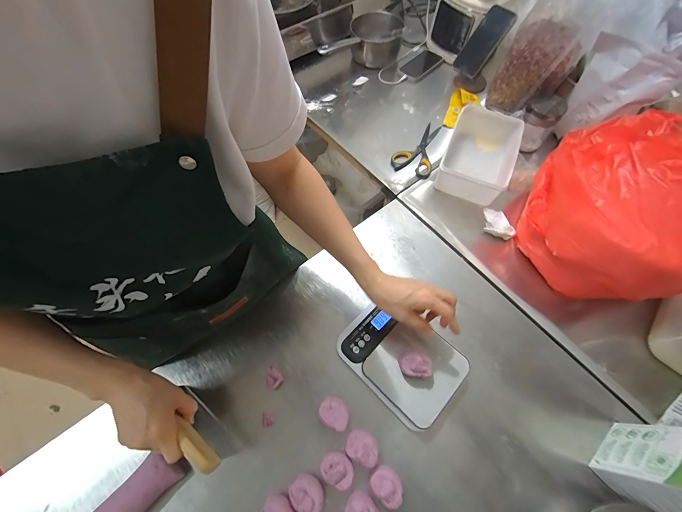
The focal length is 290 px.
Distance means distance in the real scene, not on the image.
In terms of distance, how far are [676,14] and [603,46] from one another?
0.145 metres

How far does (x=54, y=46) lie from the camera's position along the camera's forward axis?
151 mm

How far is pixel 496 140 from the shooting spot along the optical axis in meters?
0.725

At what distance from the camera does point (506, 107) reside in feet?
2.523

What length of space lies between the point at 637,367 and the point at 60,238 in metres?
0.837

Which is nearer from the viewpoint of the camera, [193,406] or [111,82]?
[111,82]

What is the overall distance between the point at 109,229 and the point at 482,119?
0.778 meters

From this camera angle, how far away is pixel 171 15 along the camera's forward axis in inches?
6.69

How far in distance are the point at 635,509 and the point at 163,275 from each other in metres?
0.695

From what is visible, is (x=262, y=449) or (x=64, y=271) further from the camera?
(x=262, y=449)

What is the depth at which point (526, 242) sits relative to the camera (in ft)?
1.954

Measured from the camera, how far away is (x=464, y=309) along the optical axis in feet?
1.834

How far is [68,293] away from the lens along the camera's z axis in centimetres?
24.9

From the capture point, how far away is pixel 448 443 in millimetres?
477

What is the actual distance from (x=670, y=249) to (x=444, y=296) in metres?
0.343

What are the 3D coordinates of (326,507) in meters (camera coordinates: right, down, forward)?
(-0.021, 0.372, 0.431)

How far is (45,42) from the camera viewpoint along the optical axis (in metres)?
0.149

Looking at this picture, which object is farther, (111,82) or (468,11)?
(468,11)

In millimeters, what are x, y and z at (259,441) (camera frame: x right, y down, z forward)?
(-136, 311, 489)

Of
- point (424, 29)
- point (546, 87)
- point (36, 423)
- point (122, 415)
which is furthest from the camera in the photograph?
point (36, 423)

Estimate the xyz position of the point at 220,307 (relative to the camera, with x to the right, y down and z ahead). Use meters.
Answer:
(-0.178, 0.077, 0.431)

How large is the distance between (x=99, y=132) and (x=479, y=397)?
59.8cm

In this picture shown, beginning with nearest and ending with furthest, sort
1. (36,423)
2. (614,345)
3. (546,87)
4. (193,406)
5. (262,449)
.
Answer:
(193,406), (262,449), (614,345), (546,87), (36,423)
